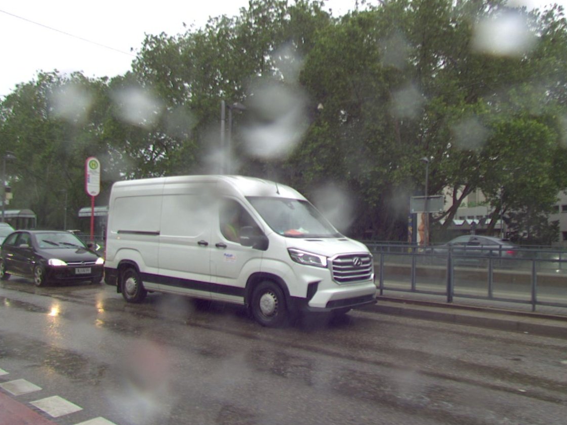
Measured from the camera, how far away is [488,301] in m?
8.86

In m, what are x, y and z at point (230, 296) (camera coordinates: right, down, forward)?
(-0.85, 1.31, 8.11)

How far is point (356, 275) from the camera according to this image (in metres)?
7.80

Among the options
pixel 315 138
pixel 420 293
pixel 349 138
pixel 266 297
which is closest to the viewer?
pixel 266 297

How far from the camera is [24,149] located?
5731 cm

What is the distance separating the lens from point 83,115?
178 feet

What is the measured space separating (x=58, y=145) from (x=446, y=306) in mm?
53253

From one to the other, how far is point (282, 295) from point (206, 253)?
5.75ft

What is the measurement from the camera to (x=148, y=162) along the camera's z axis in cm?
5422

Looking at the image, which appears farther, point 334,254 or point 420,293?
point 420,293

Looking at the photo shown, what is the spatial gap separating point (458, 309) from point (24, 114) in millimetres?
59740

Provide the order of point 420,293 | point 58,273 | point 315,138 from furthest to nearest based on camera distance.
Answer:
point 315,138
point 58,273
point 420,293

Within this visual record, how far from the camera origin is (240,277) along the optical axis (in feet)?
25.9

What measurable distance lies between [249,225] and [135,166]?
1894 inches

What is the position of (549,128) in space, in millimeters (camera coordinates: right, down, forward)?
(15700, -4809, 29614)

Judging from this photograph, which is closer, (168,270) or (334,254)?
(334,254)

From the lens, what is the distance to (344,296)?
7545mm

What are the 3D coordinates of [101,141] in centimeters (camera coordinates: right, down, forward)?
(-1885, -716, 5262)

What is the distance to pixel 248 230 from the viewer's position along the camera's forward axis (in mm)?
7861

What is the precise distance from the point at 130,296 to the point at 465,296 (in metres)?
6.44

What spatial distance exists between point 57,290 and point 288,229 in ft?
22.5

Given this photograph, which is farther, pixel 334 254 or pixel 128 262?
pixel 128 262

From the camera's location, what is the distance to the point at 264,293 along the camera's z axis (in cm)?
761
